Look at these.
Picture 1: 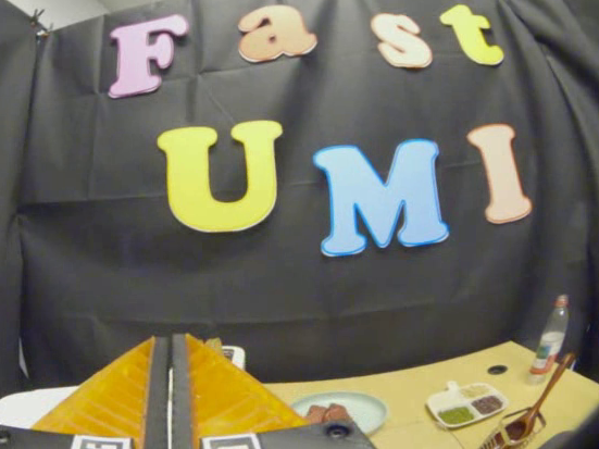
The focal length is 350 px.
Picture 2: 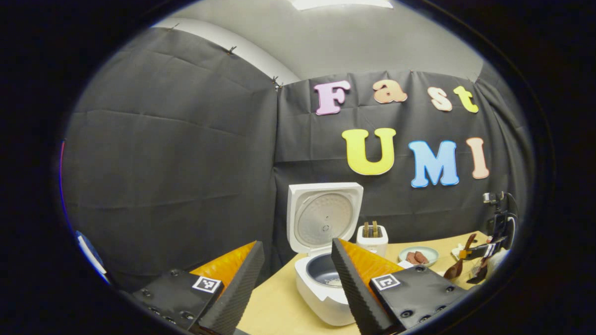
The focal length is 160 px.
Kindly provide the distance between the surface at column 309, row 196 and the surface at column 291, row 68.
Best guess: 322cm.
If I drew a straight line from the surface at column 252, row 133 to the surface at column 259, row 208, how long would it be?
Approximately 60cm.
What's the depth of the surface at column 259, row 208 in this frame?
Roughly 103cm from the viewpoint.
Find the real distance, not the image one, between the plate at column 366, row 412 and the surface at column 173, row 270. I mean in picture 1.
Around 66cm.
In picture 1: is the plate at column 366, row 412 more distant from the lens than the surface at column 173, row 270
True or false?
false
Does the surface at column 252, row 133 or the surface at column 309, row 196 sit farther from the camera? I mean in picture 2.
The surface at column 252, row 133, it's more distant.
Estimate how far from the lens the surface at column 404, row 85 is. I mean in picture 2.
Estimated at 85cm.
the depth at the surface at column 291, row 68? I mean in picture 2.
It's about 262cm away.
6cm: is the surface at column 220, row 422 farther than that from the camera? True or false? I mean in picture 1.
true
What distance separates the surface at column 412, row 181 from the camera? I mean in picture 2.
It's roughly 77cm from the lens.
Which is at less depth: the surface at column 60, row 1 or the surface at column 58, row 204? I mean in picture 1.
Looks like the surface at column 58, row 204.
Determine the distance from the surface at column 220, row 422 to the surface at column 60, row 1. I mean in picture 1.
They're about 307cm apart.
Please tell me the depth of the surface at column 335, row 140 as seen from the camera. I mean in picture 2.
Close to 105cm.
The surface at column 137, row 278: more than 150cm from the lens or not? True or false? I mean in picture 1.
false
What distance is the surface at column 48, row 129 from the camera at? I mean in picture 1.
Estimated at 92cm.
